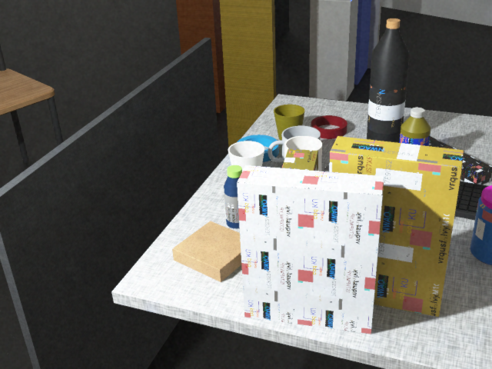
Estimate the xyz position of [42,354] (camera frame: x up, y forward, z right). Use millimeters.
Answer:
(-361, 1327, -433)

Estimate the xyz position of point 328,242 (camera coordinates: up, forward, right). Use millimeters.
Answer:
(-87, 939, 124)

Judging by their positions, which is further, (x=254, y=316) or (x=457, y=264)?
(x=457, y=264)

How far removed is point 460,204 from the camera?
1298 millimetres

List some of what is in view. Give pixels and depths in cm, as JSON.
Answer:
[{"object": "box", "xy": [408, 216], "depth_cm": 96.2}]

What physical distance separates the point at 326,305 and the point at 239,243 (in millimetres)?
250

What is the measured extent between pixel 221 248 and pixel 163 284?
12.7 cm

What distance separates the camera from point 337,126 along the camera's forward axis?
1.684 metres

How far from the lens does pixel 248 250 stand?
982 mm

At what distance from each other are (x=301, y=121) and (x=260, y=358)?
72.6 cm

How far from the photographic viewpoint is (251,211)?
0.943 metres

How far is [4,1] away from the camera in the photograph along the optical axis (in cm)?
572.6

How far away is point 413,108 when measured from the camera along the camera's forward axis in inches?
56.10

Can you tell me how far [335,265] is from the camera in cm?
95.8

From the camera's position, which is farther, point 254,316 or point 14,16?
point 14,16

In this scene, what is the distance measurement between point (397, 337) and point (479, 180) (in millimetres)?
531

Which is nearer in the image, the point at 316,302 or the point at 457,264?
the point at 316,302

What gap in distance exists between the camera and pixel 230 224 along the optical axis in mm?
1287
